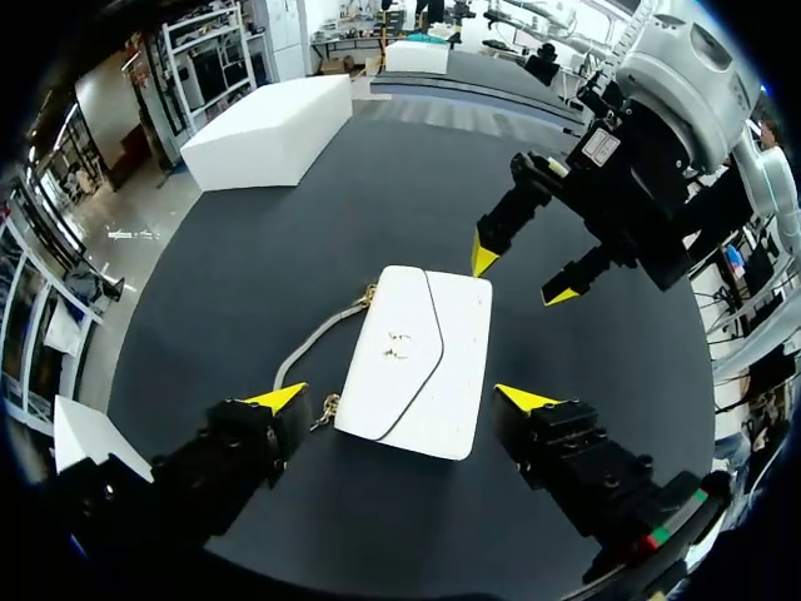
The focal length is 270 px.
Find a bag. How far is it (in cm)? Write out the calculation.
Location: (421, 358)
Edge pixels: (356, 345), (483, 373)
Span in pixels = √((483 − 356)² + (373 − 345)²) = 130 px
True span ≈ 13.2 cm
Distance from the camera = focal length × true span ÷ span in pixels = 270 × 13.2 ÷ 130 = 27.4 cm
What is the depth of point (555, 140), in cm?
63.7
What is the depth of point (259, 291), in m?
0.358
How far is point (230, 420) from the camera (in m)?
0.061
